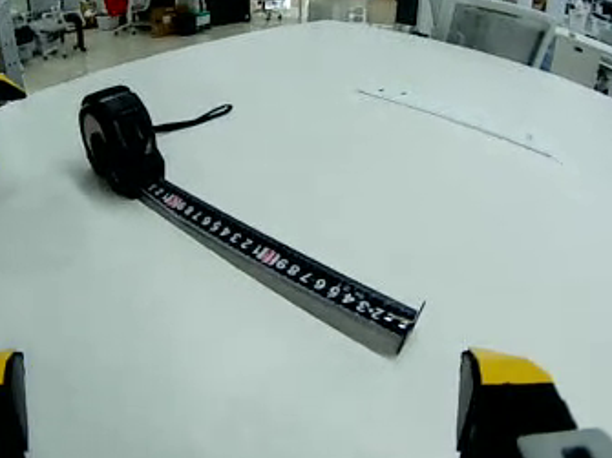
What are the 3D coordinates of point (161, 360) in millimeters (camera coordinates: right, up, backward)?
(-76, -75, -194)

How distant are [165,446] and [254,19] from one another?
220.45 inches

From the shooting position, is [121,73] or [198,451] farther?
[121,73]

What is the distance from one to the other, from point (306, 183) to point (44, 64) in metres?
4.44

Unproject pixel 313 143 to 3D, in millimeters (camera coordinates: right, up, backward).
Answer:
(9, 90, -402)

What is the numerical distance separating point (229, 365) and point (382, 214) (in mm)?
177

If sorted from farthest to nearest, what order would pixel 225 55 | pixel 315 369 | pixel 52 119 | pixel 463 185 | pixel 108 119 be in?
pixel 225 55 → pixel 52 119 → pixel 463 185 → pixel 108 119 → pixel 315 369

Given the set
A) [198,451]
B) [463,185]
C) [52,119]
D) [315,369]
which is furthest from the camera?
[52,119]

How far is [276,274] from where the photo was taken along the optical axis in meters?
0.24

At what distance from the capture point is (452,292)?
249 millimetres

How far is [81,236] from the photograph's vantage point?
0.26 metres

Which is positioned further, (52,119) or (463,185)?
(52,119)

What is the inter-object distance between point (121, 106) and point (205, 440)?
0.833ft

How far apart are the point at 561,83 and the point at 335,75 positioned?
24.68 inches

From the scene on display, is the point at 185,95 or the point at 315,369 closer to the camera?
the point at 315,369

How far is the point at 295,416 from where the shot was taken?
6.98 inches

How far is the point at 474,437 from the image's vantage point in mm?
79

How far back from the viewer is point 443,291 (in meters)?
0.25

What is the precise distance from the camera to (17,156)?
0.35 metres

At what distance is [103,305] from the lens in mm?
216

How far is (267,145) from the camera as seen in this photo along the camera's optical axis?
39.4 centimetres

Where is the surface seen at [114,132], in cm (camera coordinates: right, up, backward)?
(-15.3, 7.6, -27.5)

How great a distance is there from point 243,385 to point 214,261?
0.10m
